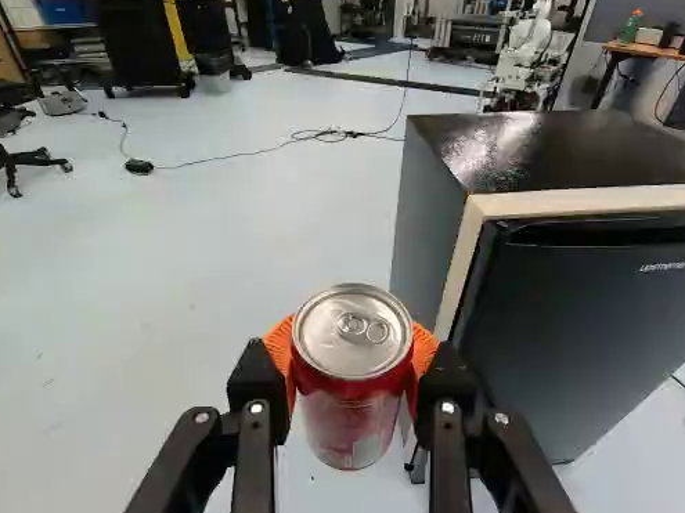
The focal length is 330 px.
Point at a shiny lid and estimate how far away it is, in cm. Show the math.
Position in the image: (352, 329)
Edges: (292, 331), (411, 331)
Size in pixels = 411 - 292 = 119 px
Real size: about 6.0 cm
Depth = focal length * real size / size in pixels = 330 * 6.0 / 119 = 16.6 cm
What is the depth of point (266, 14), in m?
5.844
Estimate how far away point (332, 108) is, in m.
3.399
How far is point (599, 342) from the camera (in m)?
0.510
